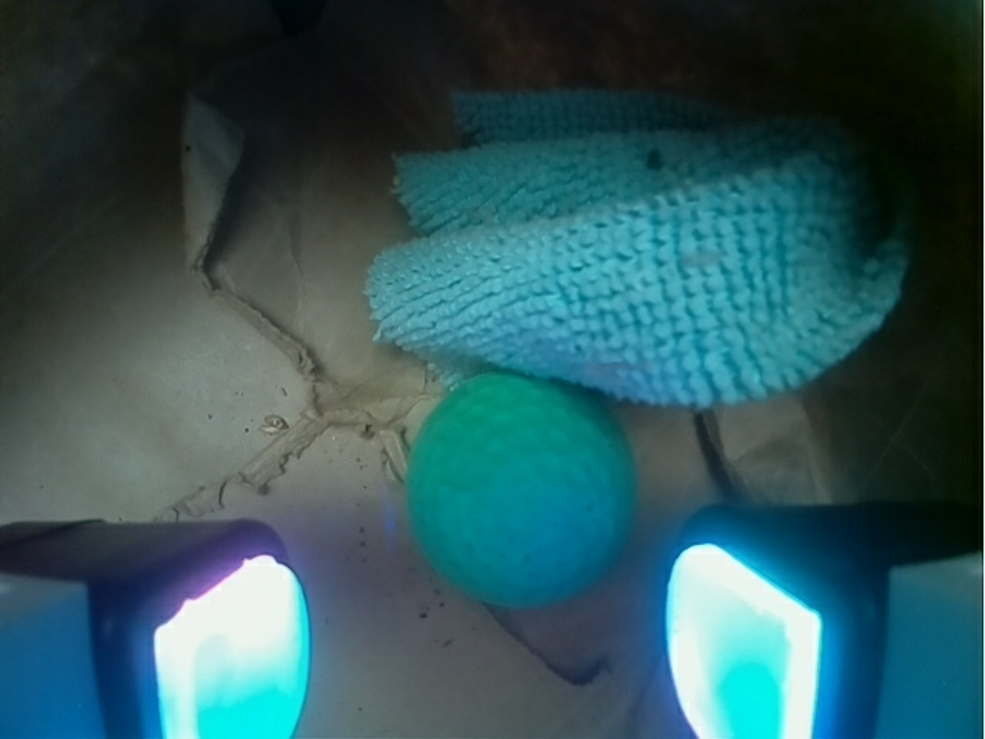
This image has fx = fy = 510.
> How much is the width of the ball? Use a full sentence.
For the ball, the width is 3.6 centimetres.
